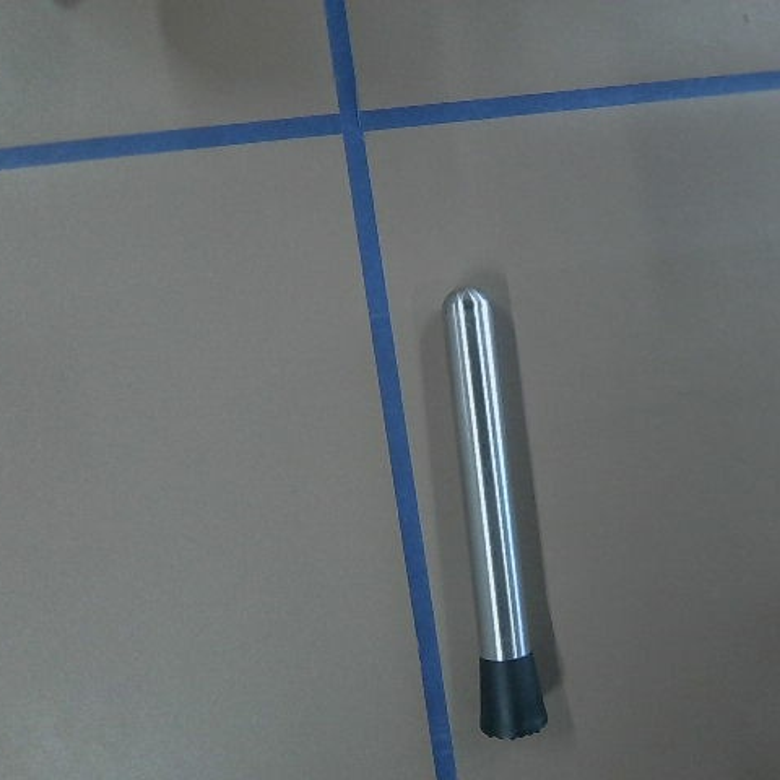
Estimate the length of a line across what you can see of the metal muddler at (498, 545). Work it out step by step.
Actual span ≈ 20.9 cm
Edge pixels: (476, 290), (515, 737)
Span in the image = √((515 − 476)² + (737 − 290)²) = 449 px
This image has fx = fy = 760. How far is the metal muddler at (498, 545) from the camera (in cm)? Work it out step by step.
Distance from the camera = focal length × actual span ÷ span in the image = 760 × 20.9 ÷ 449 = 35.4 cm
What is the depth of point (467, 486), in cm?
35.8
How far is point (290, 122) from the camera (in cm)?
35.9
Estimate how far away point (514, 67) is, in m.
0.371
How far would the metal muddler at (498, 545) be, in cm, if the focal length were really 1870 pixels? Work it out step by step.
Distance from the camera = focal length × actual span ÷ span in the image = 1870 × 20.9 ÷ 449 = 87.0 cm
